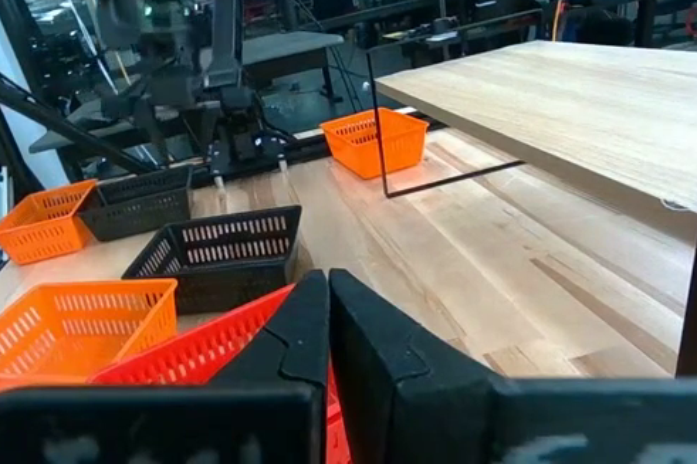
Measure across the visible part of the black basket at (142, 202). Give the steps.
True span ~ 15.5 cm
Edge pixels: (81, 217), (190, 194)
Apparent span = sqrt((190 - 81)**2 + (217 - 194)**2) = 111 px
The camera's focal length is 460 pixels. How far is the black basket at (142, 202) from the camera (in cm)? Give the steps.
Depth = focal length * true span / apparent span = 460 * 15.5 / 111 = 64.2 cm
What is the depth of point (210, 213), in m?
0.67
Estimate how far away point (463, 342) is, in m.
0.34
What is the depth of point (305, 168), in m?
0.77
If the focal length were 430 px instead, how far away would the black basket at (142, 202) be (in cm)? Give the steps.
Depth = focal length * true span / apparent span = 430 * 15.5 / 111 = 60.0 cm
